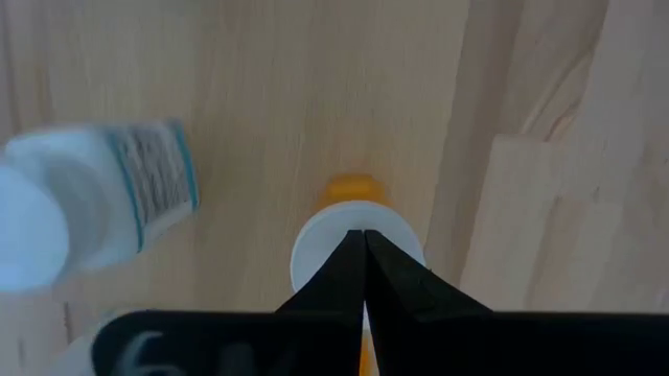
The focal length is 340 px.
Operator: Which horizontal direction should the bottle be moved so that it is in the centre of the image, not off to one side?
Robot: right
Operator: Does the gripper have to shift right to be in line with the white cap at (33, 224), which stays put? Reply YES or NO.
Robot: NO
